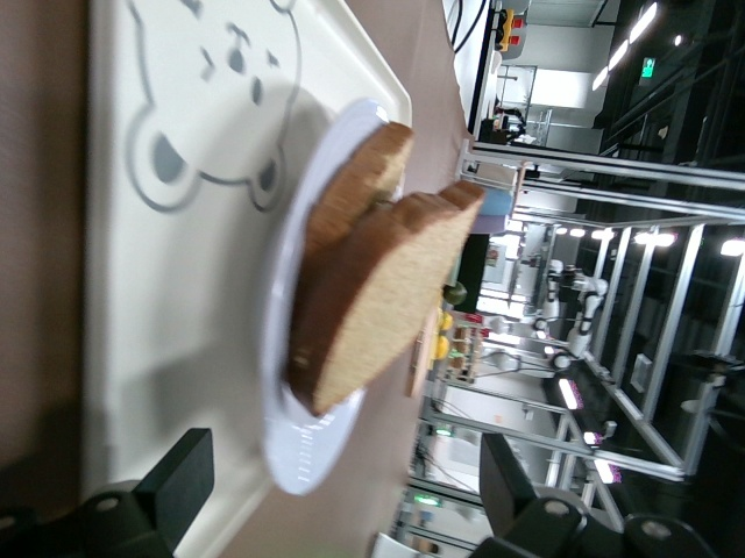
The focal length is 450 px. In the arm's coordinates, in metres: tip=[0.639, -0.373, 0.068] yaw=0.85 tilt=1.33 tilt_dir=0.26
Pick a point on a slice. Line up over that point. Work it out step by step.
Slice: at (366, 307)
Where the gripper would land: (180, 411)
Gap right in the picture ≈ 0.051 m
Gap up in the picture ≈ 0.027 m
Picture right, in the arm's axes = (cos(yaw), sin(yaw)) = (cos(0.85), sin(0.85)) = (0.660, 0.751)
Picture up, in the arm's axes = (-sin(yaw), cos(yaw)) = (-0.751, 0.660)
Move = gap right · picture right + gap up · picture up = 0.051 · (0.660, 0.751) + 0.027 · (-0.751, 0.660) = (0.013, 0.056) m
New position = tip + move = (0.639, -0.373) + (0.013, 0.056) = (0.652, -0.317) m
Length of the move = √(0.013² + 0.056²) = 0.057 m
Already lined up (within 0.02 m)? 0.057 ≥ 0.02, so no
